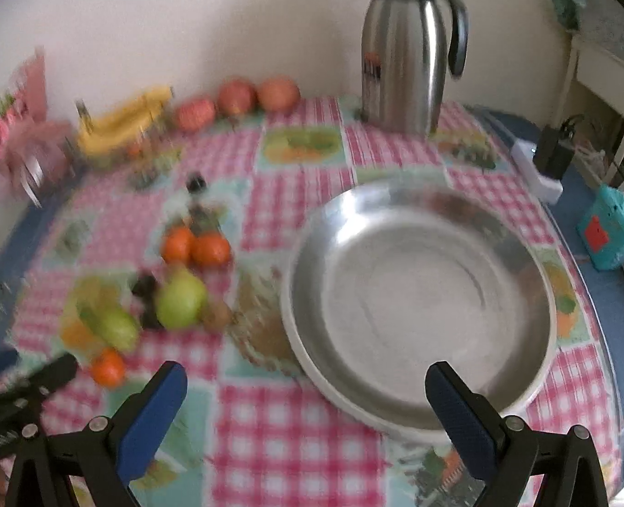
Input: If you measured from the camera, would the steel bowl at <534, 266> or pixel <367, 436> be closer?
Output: Pixel <367, 436>.
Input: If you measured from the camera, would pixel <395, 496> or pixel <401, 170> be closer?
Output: Pixel <395, 496>.
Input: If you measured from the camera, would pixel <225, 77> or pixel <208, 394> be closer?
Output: Pixel <208, 394>.
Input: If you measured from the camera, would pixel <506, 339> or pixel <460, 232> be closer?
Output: Pixel <506, 339>.
